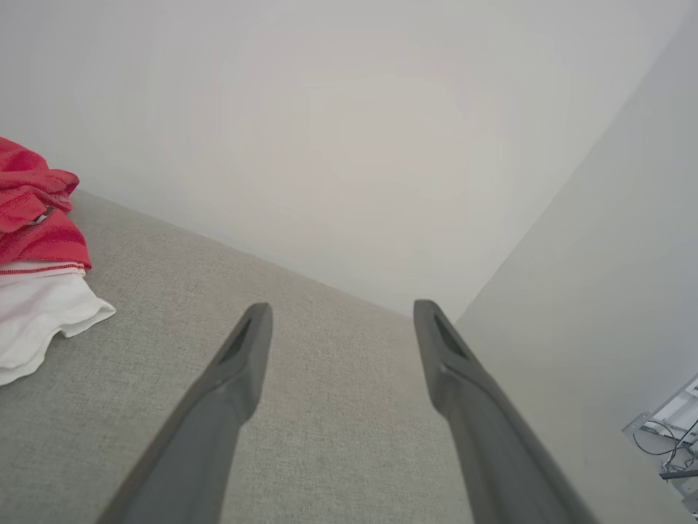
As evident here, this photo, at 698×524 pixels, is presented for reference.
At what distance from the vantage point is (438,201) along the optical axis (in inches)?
26.80

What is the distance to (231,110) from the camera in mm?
547

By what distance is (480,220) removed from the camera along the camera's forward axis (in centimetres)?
71.6

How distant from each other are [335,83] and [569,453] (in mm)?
573

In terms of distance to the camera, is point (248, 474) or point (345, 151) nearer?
point (248, 474)

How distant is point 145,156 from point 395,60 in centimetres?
42.4

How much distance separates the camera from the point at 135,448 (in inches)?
7.82

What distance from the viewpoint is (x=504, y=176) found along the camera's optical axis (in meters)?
0.673

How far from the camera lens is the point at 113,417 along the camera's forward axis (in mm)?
206

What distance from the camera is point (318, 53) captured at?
1.701 ft

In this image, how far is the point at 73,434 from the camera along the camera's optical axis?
0.624 feet

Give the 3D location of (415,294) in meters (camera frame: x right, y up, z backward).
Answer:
(0.145, -0.071, -0.787)

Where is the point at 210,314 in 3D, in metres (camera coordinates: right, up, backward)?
(-0.120, -0.046, -0.310)

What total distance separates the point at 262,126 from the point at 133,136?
0.200 metres

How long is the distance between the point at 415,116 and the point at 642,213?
526 mm

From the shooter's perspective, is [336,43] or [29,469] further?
[336,43]

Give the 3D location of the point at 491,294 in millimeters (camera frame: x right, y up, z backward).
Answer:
(324, -74, -820)

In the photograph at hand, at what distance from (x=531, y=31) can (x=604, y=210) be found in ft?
1.309

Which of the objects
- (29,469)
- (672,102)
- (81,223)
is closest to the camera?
(29,469)

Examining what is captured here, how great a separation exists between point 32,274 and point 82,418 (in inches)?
4.64

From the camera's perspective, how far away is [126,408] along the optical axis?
0.702ft

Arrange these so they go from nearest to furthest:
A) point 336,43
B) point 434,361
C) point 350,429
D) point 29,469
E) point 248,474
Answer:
point 434,361 → point 29,469 → point 248,474 → point 350,429 → point 336,43

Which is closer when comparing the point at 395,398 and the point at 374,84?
the point at 395,398
